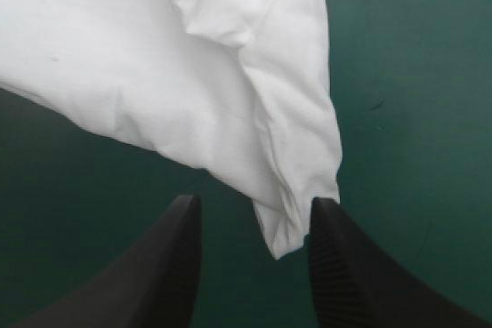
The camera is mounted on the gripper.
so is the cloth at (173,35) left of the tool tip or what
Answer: yep
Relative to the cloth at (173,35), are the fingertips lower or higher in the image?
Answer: lower
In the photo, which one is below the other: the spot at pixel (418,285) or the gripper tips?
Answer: the spot at pixel (418,285)
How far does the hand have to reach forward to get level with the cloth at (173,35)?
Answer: 10.8 centimeters
